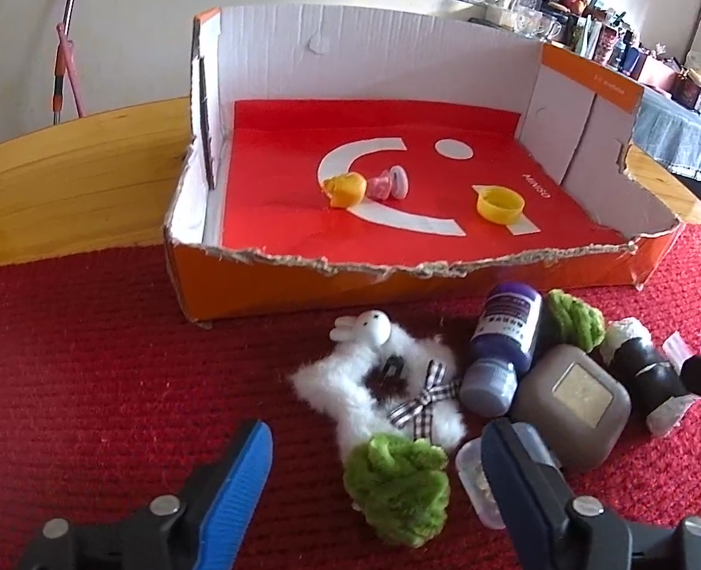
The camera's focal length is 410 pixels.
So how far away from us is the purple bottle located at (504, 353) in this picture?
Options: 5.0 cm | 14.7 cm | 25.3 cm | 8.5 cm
14.7 cm

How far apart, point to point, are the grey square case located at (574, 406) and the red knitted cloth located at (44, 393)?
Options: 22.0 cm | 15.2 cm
22.0 cm

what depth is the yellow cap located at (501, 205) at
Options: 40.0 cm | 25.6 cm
25.6 cm

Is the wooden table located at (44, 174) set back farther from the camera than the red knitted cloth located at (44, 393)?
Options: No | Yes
Yes

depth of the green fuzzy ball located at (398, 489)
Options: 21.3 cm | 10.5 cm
10.5 cm

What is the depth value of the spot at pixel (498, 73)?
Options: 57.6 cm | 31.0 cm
31.0 cm

